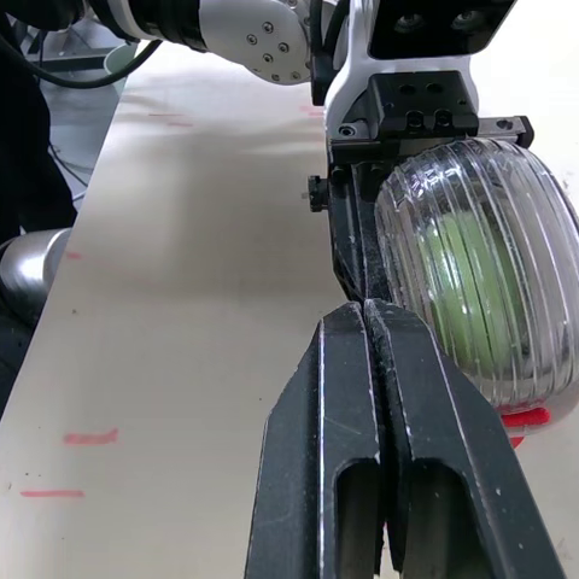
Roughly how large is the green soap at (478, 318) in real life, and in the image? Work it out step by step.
True span ~ 3.5 cm
Opposite edges: (457, 214), (490, 375)
Span in pixels = sqrt((490 - 457)**2 + (375 - 214)**2) = 164 px
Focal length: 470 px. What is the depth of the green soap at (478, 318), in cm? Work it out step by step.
Depth = focal length * true span / span in pixels = 470 * 3.5 / 164 = 10.0 cm
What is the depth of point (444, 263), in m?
0.103
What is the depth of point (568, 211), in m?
0.102
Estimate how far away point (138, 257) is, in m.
0.232
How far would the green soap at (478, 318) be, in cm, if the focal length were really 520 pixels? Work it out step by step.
Depth = focal length * true span / span in pixels = 520 * 3.5 / 164 = 11.1 cm
